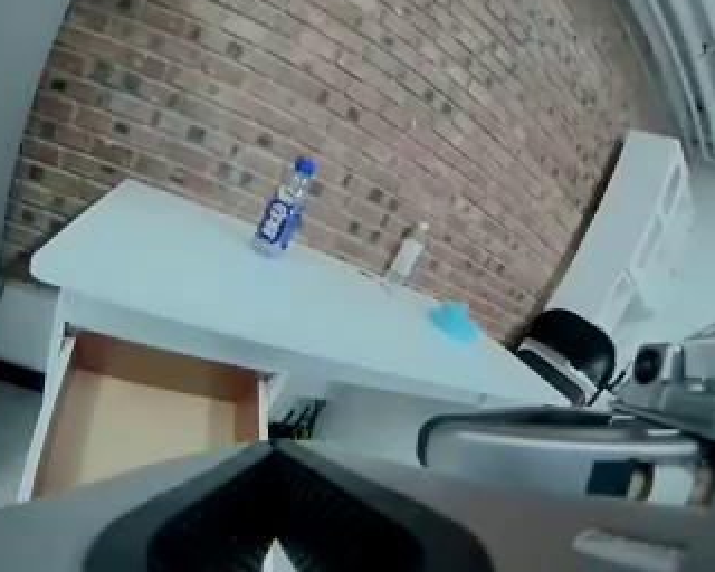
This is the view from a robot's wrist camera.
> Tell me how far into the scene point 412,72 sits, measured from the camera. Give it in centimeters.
Close to 92 cm.
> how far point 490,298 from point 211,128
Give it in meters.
Just about 1.29 m.
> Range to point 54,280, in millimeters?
It's about 227 mm away.
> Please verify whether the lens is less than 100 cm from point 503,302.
no
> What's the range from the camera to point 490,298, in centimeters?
151 cm.
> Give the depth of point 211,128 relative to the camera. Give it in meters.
Close to 0.73 m.
